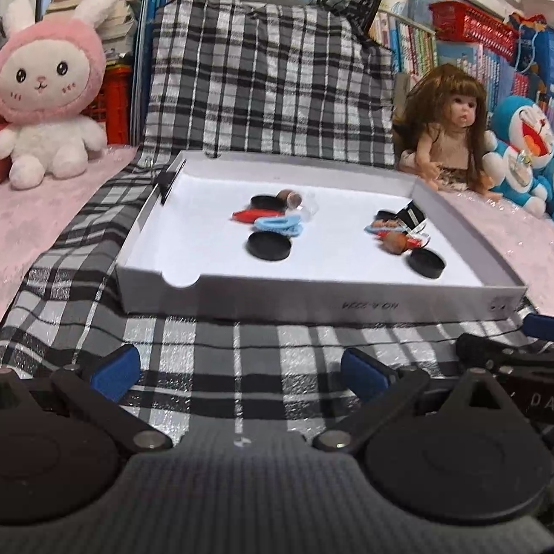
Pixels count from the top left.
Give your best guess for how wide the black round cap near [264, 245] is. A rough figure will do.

In reality, the black round cap near [264, 245] is 3 centimetres wide.

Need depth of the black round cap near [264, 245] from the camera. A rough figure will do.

The depth at the black round cap near [264, 245] is 24 centimetres.

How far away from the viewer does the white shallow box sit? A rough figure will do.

The depth of the white shallow box is 22 centimetres.

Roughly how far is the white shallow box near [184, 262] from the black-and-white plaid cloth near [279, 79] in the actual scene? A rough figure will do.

Measured in 3D, the distance from the white shallow box near [184, 262] to the black-and-white plaid cloth near [279, 79] is 36 centimetres.

